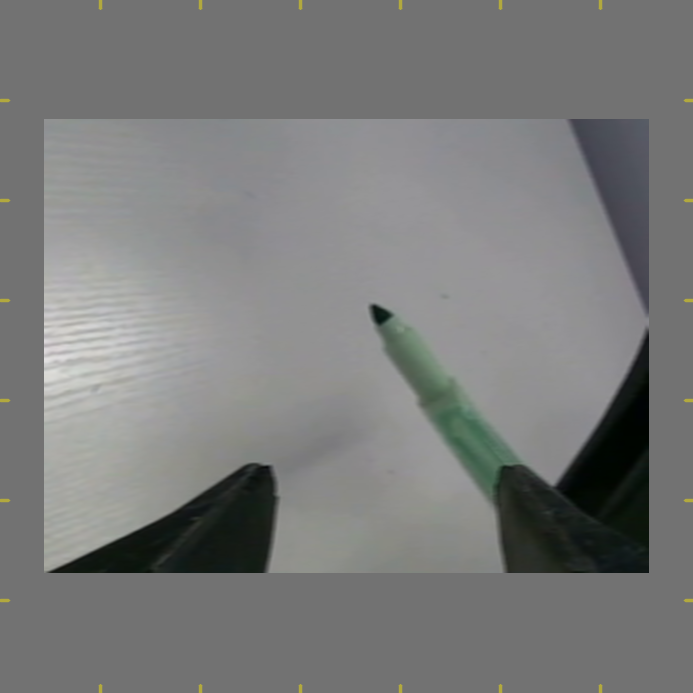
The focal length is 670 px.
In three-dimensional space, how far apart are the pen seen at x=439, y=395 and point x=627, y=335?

454mm.

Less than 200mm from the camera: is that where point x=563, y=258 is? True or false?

False.

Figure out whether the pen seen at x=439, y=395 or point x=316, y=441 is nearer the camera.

The pen seen at x=439, y=395.

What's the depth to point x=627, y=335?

578mm.

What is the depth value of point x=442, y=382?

186mm.

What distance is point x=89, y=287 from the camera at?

266mm.

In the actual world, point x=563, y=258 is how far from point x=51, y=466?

431mm.

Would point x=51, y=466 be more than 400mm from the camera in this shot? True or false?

False.

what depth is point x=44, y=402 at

240mm.

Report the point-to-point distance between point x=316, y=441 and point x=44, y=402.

117mm.

